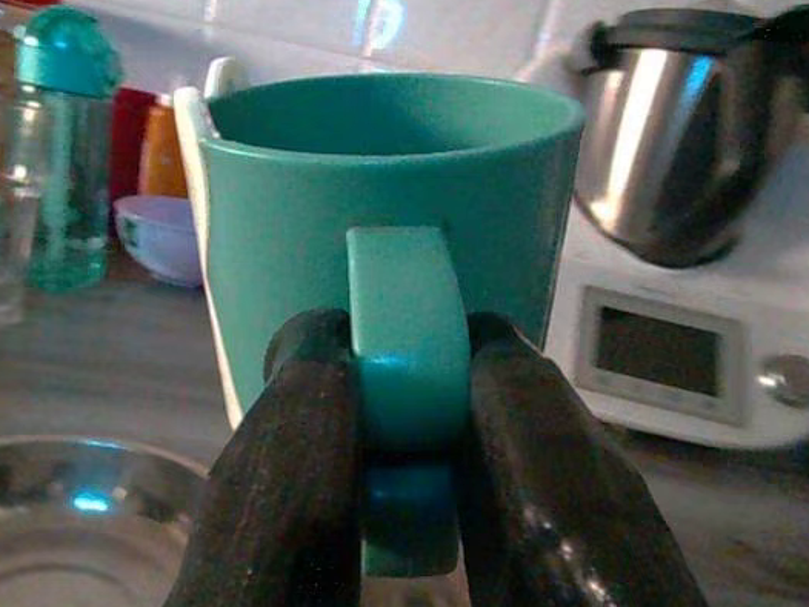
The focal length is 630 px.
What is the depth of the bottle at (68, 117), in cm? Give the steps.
True span ≈ 21.3 cm
Endpoints: (68, 8), (68, 289)
Span in the image = 289 - 8 = 281 px
Distance from the camera = focal length × true span / span in the image = 630 × 21.3 / 281 = 47.8 cm
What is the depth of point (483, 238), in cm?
10.4
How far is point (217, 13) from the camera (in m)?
0.719
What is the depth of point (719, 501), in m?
0.399
